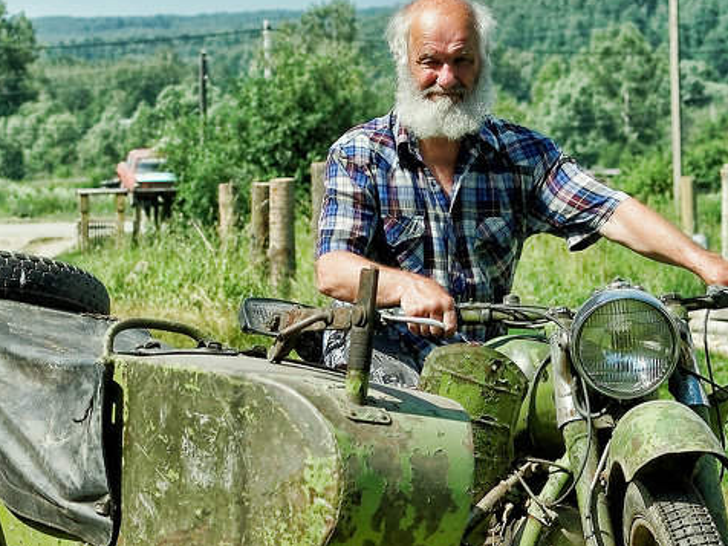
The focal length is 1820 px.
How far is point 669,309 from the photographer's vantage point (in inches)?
191

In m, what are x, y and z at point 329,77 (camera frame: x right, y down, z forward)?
(-0.73, -4.15, 38.62)

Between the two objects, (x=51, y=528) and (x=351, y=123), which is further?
(x=351, y=123)

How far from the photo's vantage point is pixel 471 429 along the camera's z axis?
14.7 feet

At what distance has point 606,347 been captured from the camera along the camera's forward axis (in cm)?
473

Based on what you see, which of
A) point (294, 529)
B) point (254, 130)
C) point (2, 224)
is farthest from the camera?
point (2, 224)

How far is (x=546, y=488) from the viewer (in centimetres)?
486

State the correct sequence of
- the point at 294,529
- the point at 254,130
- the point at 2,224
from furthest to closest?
the point at 2,224, the point at 254,130, the point at 294,529

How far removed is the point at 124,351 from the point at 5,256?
90cm

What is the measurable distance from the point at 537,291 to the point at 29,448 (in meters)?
13.5

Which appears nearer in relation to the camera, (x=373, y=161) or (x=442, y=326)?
(x=442, y=326)

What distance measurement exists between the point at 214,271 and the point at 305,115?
18673 millimetres

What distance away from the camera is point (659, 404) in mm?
4668

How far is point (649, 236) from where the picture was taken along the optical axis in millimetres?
5309

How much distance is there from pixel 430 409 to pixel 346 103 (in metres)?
34.4

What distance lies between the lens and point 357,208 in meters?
5.41

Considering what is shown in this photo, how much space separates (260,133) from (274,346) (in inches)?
1299

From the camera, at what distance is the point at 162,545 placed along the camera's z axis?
14.9 feet

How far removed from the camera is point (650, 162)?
254 ft

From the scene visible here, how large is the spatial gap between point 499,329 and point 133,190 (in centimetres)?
3606

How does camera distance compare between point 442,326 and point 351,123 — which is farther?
point 351,123

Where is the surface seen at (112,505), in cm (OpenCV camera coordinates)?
(-65, 60, 469)

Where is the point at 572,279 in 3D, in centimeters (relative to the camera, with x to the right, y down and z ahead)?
(224, 7, 1962)
